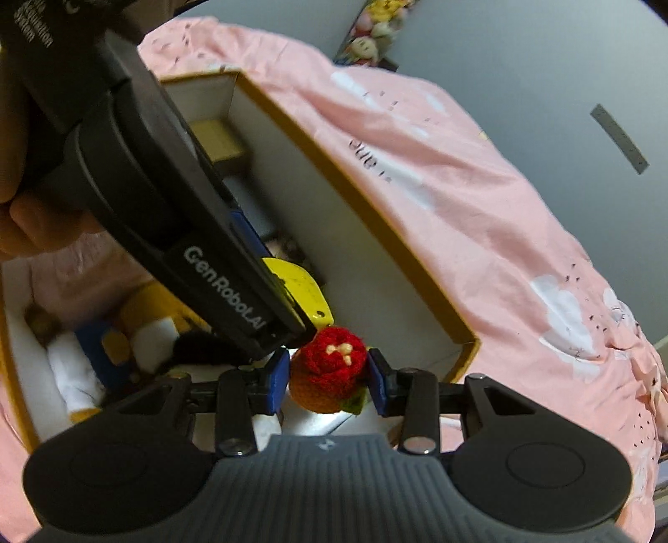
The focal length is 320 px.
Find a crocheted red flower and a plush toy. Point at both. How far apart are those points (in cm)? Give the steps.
Crocheted red flower: pixel (330, 371), depth ~ 13.0 cm
Plush toy: pixel (96, 351), depth ~ 14.4 cm
Offset in the image plane ~ 13.7 cm
Depth offset = 14.4 - 13.0 = 1.4 cm
Distance = sqrt(offset in the image plane**2 + depth offset**2) = sqrt(13.7**2 + 1.4**2) = 13.8 cm
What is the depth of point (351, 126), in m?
0.420
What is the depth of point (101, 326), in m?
0.153
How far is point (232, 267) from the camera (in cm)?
7.3
